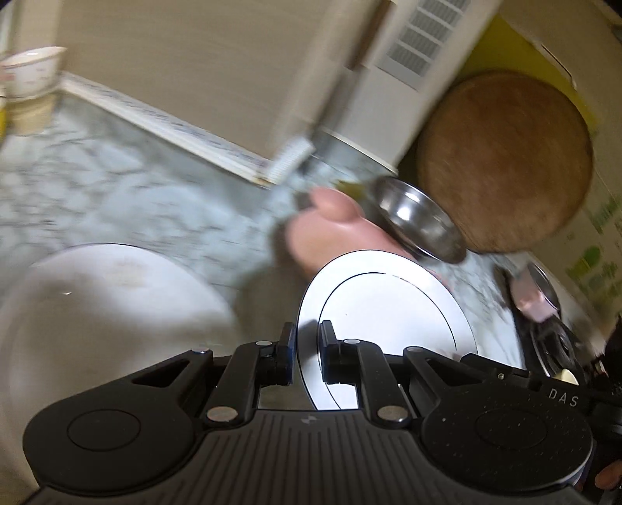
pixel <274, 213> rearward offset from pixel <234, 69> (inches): 4.9
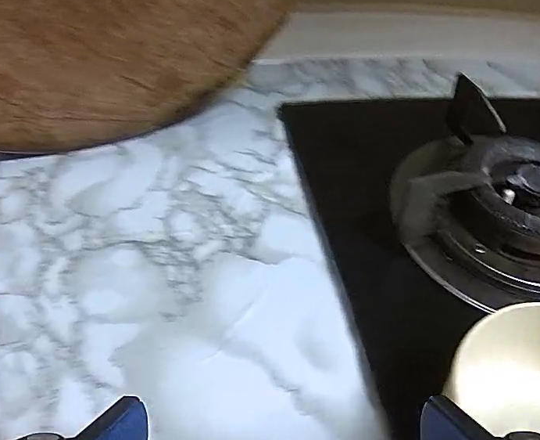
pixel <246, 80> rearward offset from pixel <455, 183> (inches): 7.8
